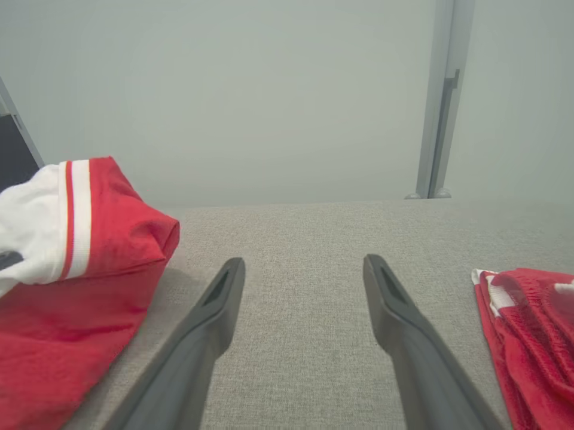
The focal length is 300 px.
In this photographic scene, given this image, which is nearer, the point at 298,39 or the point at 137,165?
the point at 298,39

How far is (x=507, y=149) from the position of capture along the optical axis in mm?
614

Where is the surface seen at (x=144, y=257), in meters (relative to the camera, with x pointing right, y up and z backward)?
(-0.097, -0.029, -0.201)

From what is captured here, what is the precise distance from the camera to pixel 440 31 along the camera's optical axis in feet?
1.755

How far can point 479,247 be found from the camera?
0.944ft

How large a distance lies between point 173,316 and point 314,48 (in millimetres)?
540

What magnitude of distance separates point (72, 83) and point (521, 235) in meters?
0.867

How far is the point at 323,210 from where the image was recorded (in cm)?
39.8

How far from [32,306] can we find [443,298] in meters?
0.286

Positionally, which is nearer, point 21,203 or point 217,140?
point 21,203

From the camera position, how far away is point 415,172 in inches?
25.92

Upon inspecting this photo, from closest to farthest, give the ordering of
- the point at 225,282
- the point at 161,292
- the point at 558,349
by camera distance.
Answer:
the point at 225,282
the point at 558,349
the point at 161,292

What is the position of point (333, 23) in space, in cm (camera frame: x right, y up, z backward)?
(8.4, 34.7, -55.2)

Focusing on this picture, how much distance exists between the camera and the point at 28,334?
0.562ft

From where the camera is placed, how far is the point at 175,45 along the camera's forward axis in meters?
0.609

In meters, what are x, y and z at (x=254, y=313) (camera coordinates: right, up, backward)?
(-0.027, -0.080, -0.234)

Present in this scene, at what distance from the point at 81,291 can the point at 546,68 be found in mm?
785

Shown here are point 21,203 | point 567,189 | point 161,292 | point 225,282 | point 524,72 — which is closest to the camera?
point 225,282

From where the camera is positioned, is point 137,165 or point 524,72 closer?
point 524,72

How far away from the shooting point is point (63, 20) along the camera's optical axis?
24.12 inches

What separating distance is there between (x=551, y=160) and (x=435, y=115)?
11.12 inches

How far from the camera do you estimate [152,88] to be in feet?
2.137

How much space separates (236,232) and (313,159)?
36.7cm
